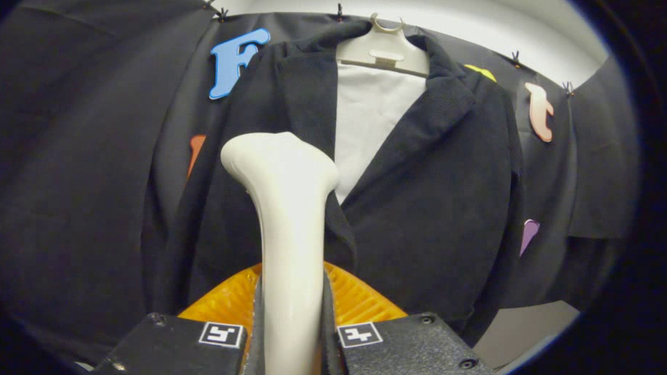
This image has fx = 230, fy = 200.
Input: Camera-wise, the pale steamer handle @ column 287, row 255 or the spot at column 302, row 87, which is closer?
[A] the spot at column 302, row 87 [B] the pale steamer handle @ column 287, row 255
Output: B
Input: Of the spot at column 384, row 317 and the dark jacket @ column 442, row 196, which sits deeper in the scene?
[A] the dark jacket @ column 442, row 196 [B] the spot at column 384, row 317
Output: A
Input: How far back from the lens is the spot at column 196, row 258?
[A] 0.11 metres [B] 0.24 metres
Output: B
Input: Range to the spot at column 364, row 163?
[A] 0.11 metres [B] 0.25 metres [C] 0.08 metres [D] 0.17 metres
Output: B
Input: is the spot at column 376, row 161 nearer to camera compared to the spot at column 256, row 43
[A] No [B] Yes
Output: B
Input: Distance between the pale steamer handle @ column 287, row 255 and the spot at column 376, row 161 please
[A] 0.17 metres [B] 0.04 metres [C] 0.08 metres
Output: A
